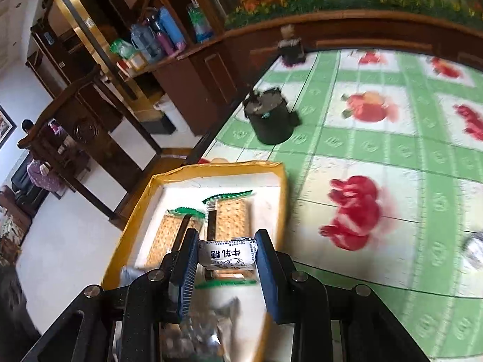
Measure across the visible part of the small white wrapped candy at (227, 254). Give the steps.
Real size ~ 1.8 cm
Edge pixels: (227, 240), (227, 270)
Size in the image = 270 - 240 = 30 px
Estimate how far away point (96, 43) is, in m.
1.472
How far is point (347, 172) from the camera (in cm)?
22.2
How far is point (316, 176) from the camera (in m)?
0.239
